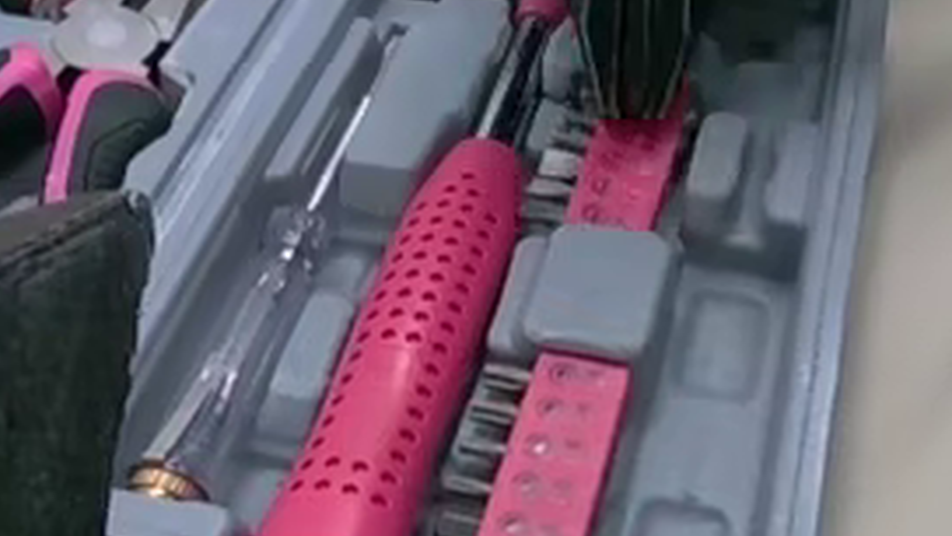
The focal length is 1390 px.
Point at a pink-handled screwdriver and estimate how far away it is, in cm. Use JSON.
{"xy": [348, 502], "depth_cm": 21.8}
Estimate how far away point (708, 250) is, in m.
0.272
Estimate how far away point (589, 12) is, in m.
0.276
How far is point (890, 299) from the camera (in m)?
0.287
